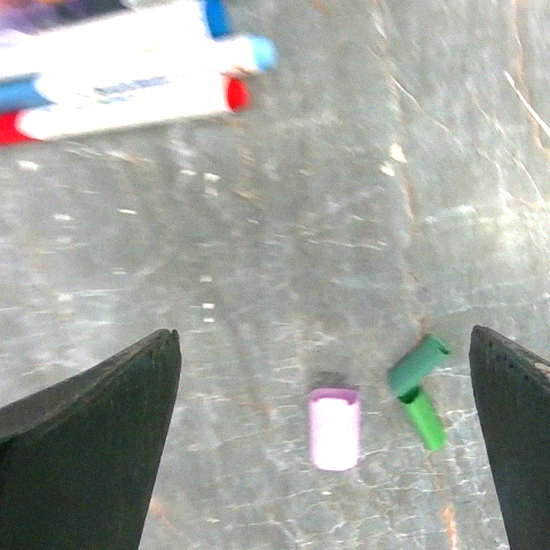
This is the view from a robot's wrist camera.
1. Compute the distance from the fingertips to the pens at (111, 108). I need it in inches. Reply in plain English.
My estimate: 5.0 in.
